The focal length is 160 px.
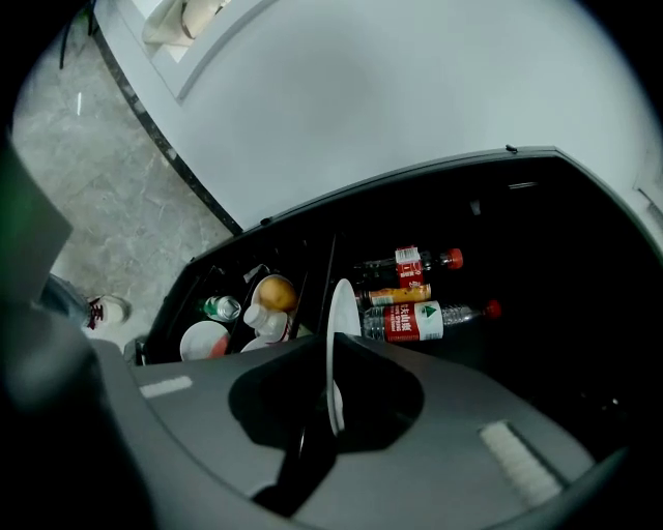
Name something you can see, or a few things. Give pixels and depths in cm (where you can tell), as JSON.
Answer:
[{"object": "plate", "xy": [334, 322]}, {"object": "orange fruit", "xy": [274, 294], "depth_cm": 28.7}, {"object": "small bottle", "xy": [220, 306], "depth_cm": 31.3}, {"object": "white bowl", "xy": [205, 339], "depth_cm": 33.4}, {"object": "water bottle", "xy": [425, 320]}]

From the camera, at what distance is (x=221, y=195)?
0.568 meters

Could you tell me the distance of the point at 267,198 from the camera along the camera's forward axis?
556 millimetres

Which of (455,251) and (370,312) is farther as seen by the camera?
(370,312)

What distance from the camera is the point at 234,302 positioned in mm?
333

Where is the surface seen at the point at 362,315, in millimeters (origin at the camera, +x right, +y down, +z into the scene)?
(54, 96, 270)

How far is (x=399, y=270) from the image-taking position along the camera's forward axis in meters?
0.202

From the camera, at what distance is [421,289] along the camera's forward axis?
0.815ft

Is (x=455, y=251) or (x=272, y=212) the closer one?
(x=455, y=251)

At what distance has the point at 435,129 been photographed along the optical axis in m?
0.295

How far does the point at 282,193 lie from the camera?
53.2cm

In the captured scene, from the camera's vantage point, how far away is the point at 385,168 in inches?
16.12

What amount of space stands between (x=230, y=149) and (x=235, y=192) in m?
0.173

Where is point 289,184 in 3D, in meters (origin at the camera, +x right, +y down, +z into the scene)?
(-0.148, -0.269, 0.504)

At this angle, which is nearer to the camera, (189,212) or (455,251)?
(455,251)

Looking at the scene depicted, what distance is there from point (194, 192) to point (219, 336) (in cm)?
66.6

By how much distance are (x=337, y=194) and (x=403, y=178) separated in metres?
0.090

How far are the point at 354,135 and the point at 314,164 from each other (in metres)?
0.149
